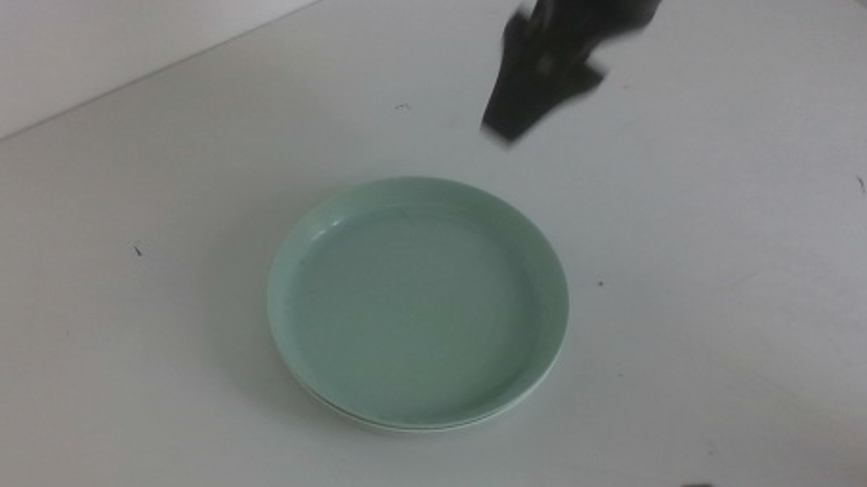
the mint green bowl seen at column 417, row 291 span across (cm) = 19
the mint green bowl seen at column 417, row 291 camera depth (cm) = 56
